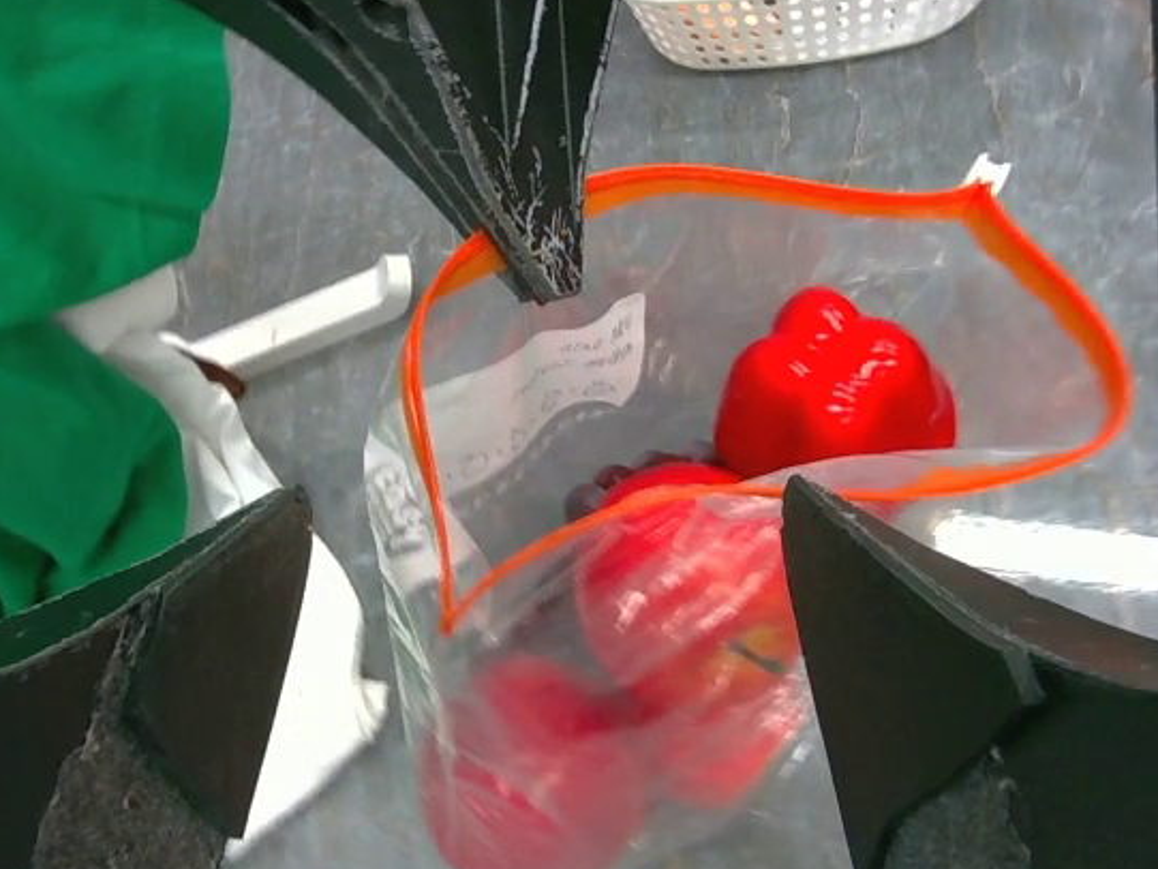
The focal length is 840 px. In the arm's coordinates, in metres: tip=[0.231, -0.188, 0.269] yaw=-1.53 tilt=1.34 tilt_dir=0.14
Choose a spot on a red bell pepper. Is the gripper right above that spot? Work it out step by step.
Red bell pepper: at (837, 382)
Going straight down, the gripper lands at: (781, 675)
Gap right in the image ≈ 0.049 m
Gap up in the image ≈ 0.061 m
Image right, in the arm's axes = (cos(yaw), sin(yaw)) = (cos(-1.53), sin(-1.53)) = (0.041, -0.999)
Image up, in the arm's axes = (-sin(yaw), cos(yaw)) = (0.999, 0.041)
Move = gap right × image right + gap up × image up = 0.049 × (0.041, -0.999) + 0.061 × (0.999, 0.041) = (0.063, -0.046) m
Goal = tip + move = (0.231, -0.188) + (0.063, -0.046) = (0.294, -0.234) m
Distance to move = √(0.063² + (-0.046)²) = 0.078 m
Lined up (within 0.02 m)? 0.078 ≥ 0.02, so no
